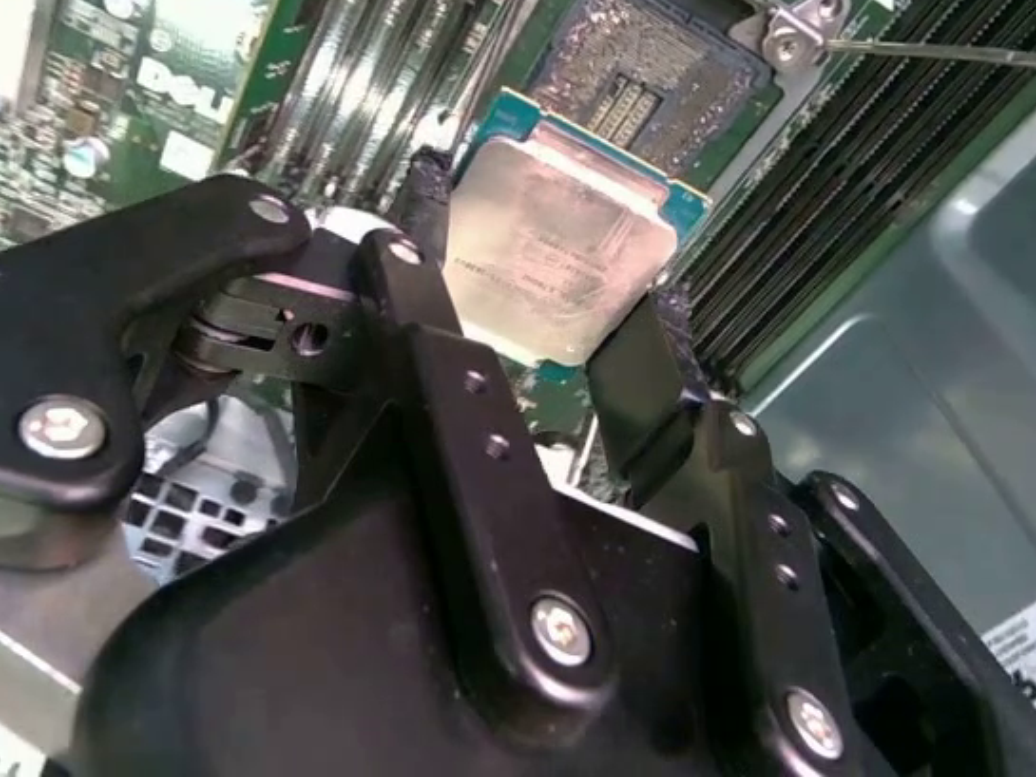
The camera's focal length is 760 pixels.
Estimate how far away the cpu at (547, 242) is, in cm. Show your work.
Actual size ≈ 4.2 cm
Endpoints: (453, 191), (641, 294)
Apparent size = √((641 - 453)² + (294 - 191)²) = 214 px
Distance = focal length × actual size / apparent size = 760 × 4.2 / 214 = 14.9 cm
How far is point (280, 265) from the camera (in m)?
0.101
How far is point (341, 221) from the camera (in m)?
0.120
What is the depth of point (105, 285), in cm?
7.7
